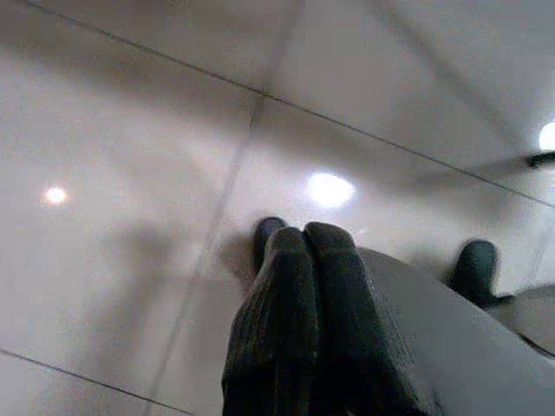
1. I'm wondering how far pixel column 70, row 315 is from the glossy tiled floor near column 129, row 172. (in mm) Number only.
255
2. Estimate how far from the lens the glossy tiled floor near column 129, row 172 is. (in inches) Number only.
22.8
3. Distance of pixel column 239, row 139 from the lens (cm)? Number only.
59.3
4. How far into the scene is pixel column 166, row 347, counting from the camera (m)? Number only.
0.582
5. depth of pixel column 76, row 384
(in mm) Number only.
592
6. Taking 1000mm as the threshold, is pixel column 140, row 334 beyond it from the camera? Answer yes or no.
No.
